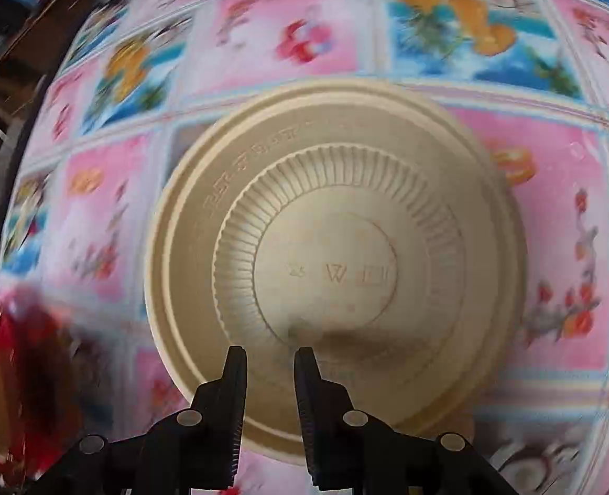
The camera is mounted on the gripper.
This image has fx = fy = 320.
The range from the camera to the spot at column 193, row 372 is 13.1 cm.
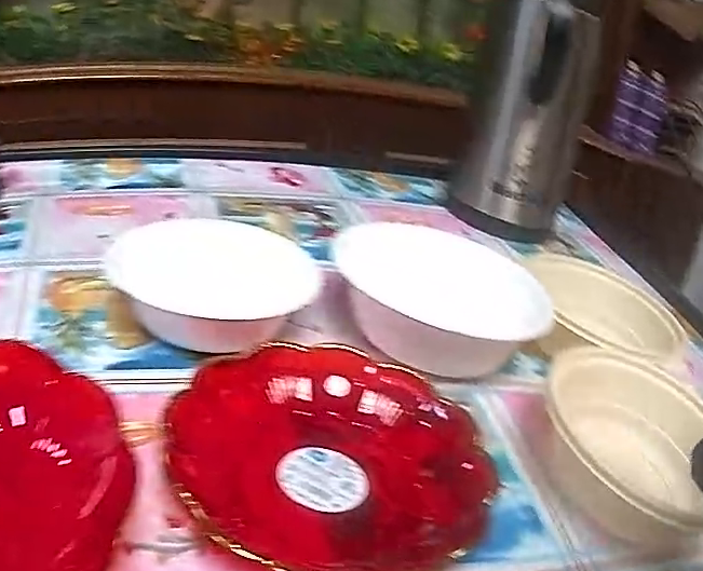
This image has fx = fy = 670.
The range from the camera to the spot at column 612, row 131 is 160.1 cm.
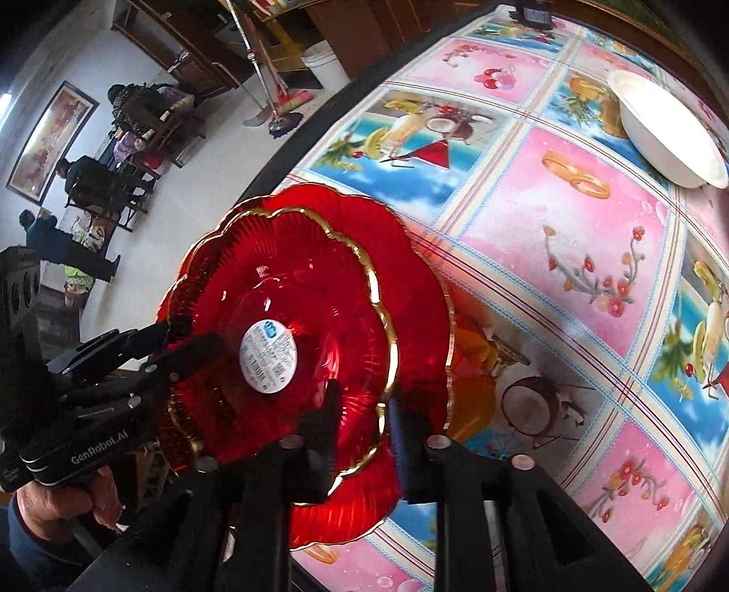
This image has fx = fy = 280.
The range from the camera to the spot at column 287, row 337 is 15.8 cm.
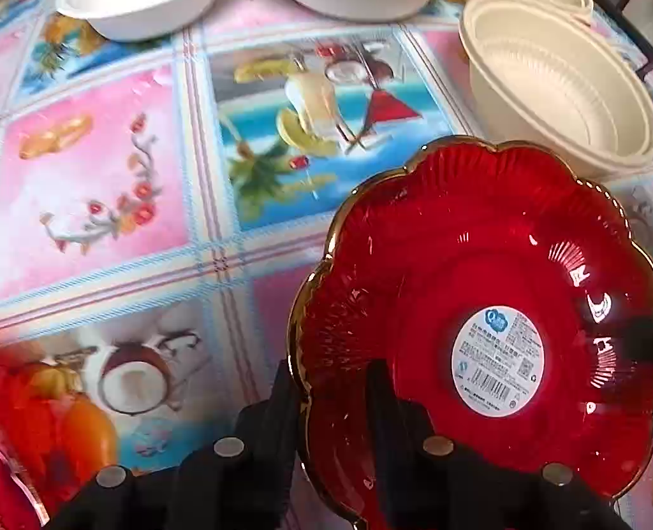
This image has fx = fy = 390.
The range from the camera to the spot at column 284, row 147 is 19.0 cm.
